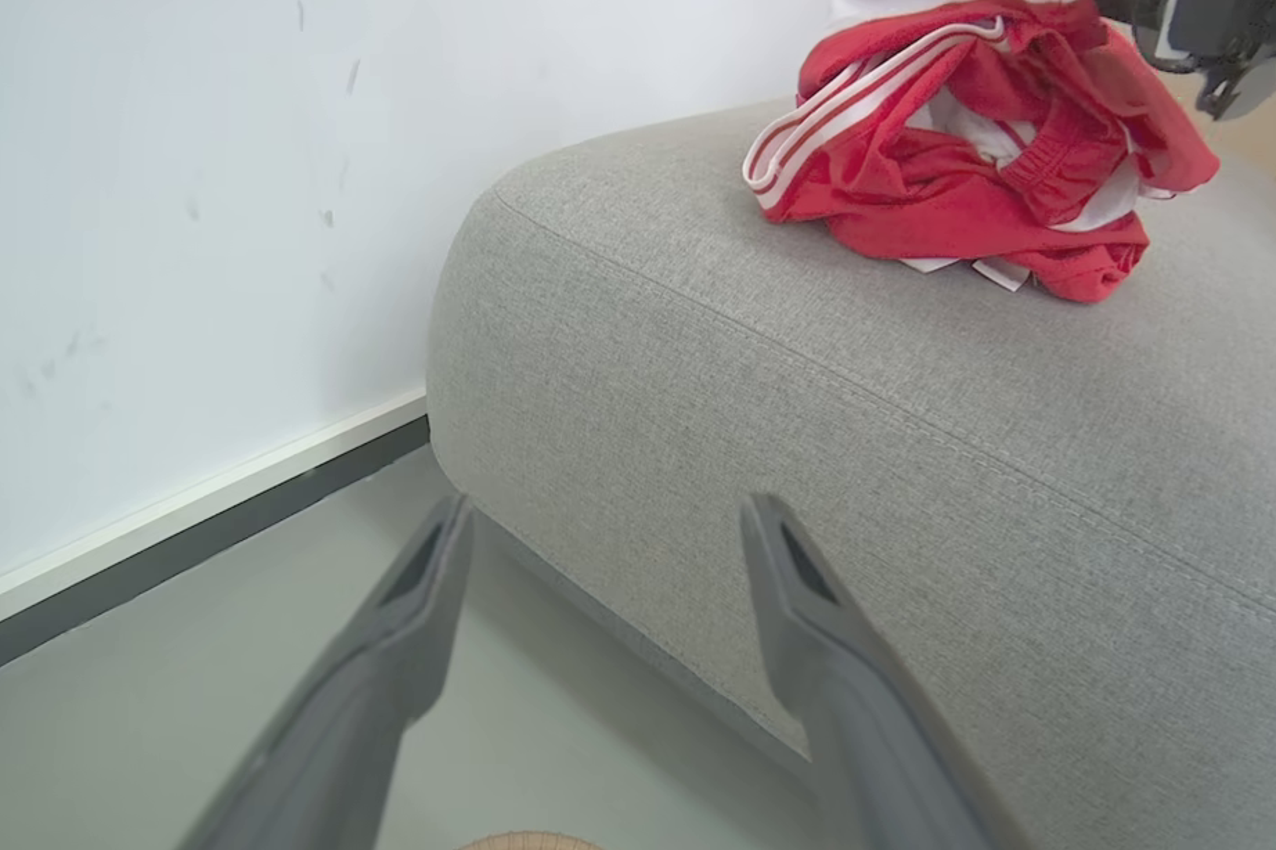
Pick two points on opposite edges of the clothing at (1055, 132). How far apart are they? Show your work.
True span: about 19.7 cm
Endpoints: (803, 64), (1211, 175)
Span in pixels = sqrt((1211 - 803)^2 + (175 - 64)^2) = 423 px
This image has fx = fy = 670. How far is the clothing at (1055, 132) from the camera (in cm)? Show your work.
Depth = focal length * true span / span in pixels = 670 * 19.7 / 423 = 31.2 cm
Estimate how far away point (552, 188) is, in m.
0.397
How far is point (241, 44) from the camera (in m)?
0.380
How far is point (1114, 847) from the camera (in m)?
0.299
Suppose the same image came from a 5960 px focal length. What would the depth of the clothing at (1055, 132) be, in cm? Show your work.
Depth = focal length * true span / span in pixels = 5960 * 19.7 / 423 = 277.6 cm
